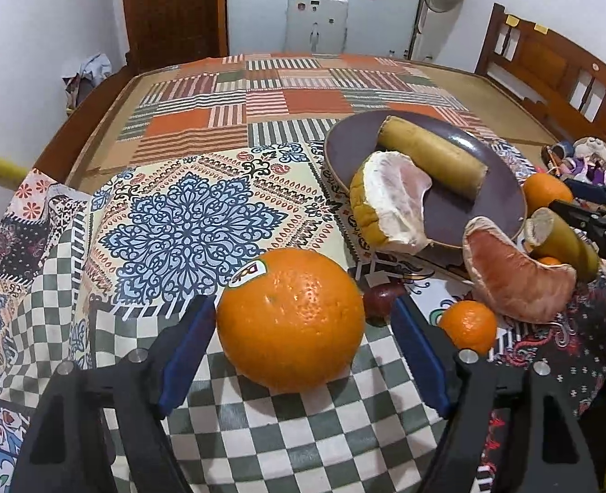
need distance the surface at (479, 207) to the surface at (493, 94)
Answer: 1.368m
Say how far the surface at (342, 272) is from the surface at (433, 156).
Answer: 0.147m
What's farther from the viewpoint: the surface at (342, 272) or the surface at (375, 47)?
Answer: the surface at (375, 47)
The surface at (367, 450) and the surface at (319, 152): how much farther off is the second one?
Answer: 0.147m
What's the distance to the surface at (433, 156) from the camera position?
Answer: 0.202m
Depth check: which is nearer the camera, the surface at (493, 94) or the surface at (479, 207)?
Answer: the surface at (479, 207)
